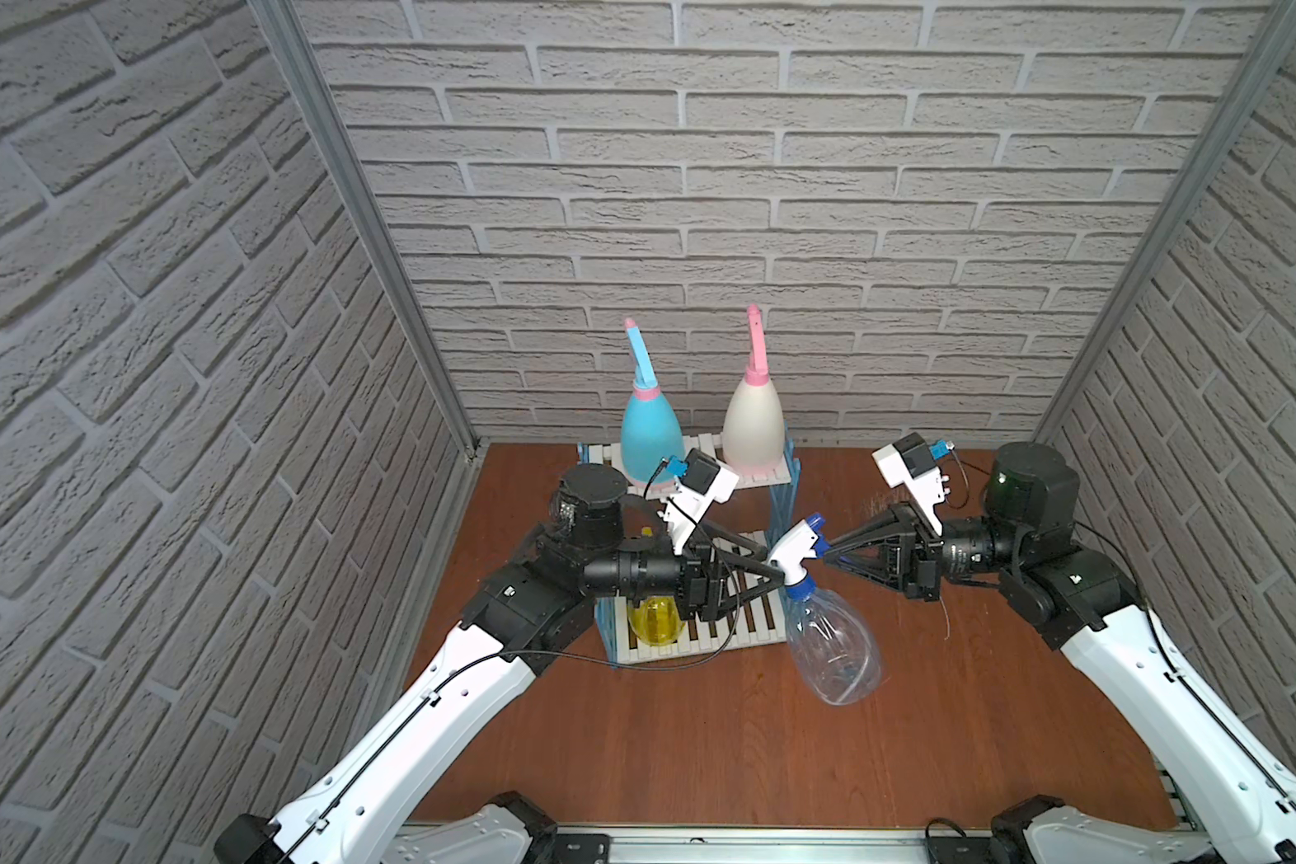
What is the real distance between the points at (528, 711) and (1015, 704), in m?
0.728
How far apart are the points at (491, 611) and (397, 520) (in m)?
0.658
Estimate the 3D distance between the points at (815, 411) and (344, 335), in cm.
81.5
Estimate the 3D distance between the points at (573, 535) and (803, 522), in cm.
22.4
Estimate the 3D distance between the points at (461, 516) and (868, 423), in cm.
82.7
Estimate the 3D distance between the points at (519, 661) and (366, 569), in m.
0.611
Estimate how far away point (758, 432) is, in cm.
76.8
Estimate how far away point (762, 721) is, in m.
0.877
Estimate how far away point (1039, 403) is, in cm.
118.5
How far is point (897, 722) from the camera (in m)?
0.881
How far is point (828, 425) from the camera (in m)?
1.239
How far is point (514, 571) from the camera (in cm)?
50.1
